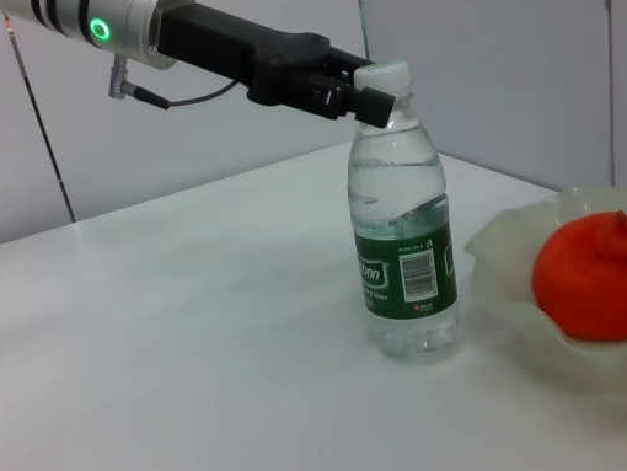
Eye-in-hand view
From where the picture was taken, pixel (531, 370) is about 0.451m away.
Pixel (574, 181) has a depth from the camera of 0.672m.
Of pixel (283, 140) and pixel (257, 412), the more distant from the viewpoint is pixel (283, 140).
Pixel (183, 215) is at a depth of 0.822m.
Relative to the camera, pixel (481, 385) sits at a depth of 0.445m.
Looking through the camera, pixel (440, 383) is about 0.455m away.
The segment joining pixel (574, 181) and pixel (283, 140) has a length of 0.396m.
